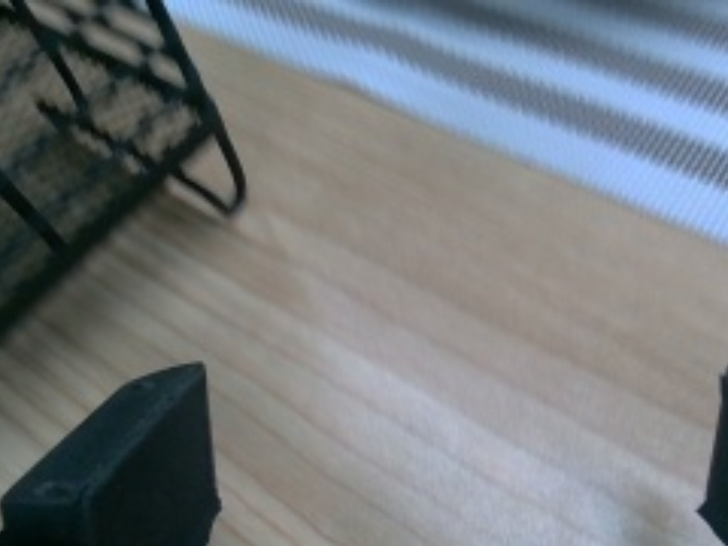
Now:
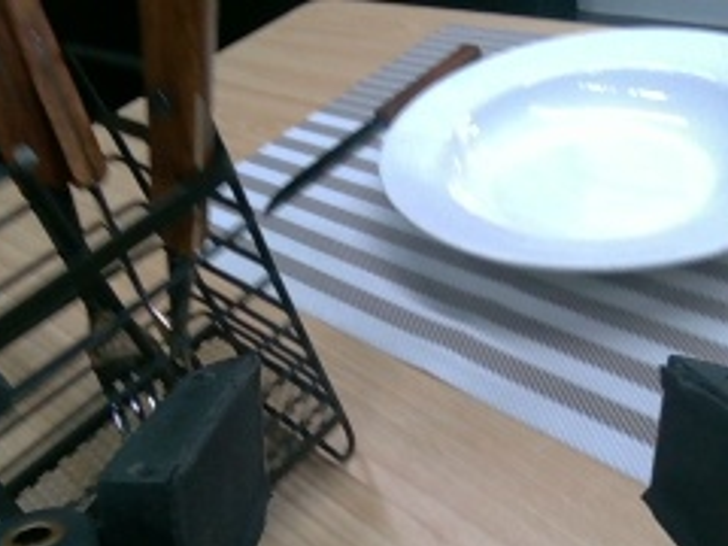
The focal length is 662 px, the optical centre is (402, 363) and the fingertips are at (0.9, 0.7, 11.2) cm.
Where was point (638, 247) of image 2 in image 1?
out of view
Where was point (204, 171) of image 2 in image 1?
out of view
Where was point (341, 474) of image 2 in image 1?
[224, 232]
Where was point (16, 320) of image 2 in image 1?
out of view
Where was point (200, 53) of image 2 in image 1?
out of view
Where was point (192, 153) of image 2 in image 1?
out of view
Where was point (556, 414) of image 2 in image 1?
[546, 137]
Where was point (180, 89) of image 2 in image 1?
out of view
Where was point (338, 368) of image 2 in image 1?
[220, 88]
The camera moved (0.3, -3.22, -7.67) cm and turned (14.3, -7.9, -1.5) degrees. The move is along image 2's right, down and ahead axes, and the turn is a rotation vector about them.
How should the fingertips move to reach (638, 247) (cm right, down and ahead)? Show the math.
Match in image 1: out of view, so can't triangulate
Estimated depth ≈ 25.0 cm
Right of the camera = (x − centre x) × depth / focal length = (638 − 402) × 25.0 / 662 = 8.9 cm
Down from the camera = (y − centre y) × depth / focal length = (247 − 363) × 25.0 / 662 = -4.4 cm
From the fingertips = (right, down, depth) − fingertips = (8.9, -4.4, 25.0) − (0.9, 0.7, 11.2) = (8.0, -5.1, 13.8) cm
Between the fingers? no
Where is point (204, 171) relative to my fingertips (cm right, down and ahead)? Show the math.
Match in image 1: out of view, so can't triangulate
Estimated depth ≈ 15.0 cm
Right of the camera = (x − centre x) × depth / focal length = (204 − 402) × 15.0 / 662 = -4.5 cm
Down from the camera = (y − centre y) × depth / focal length = (171 − 363) × 15.0 / 662 = -4.4 cm
From the fingertips = (right, down, depth) − fingertips = (-4.5, -4.4, 15.0) − (0.9, 0.7, 11.2) = (-5.4, -5.1, 3.8) cm
Between the fingers? no
